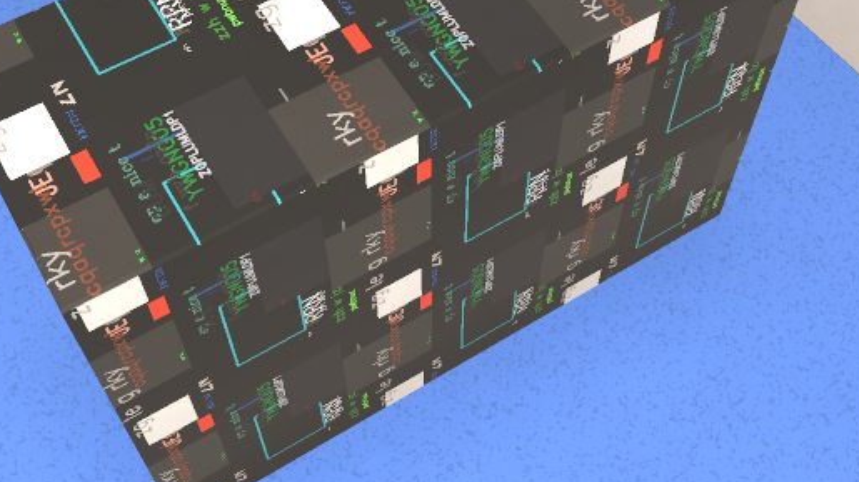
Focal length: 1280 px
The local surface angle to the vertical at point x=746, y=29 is 0°.
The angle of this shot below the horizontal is 61°.
